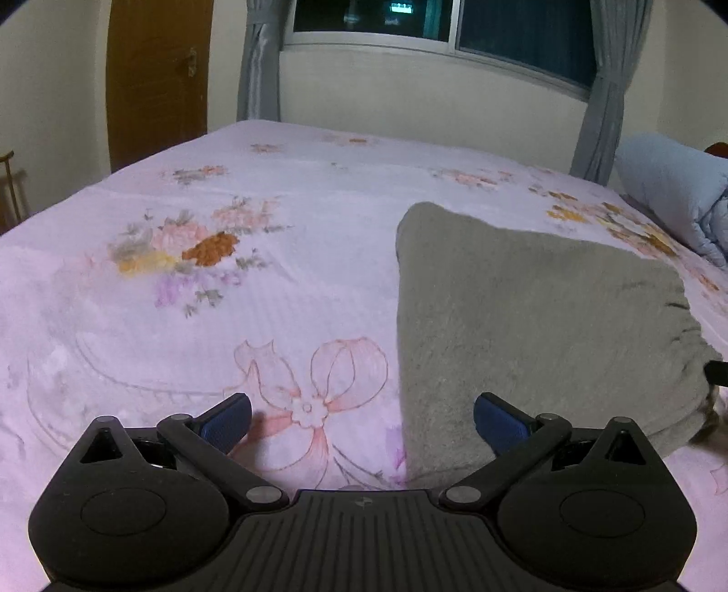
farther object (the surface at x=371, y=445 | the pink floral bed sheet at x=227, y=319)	the pink floral bed sheet at x=227, y=319
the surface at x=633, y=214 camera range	76.2 centimetres
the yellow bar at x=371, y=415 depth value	not in the image
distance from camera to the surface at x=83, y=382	16.6 centimetres
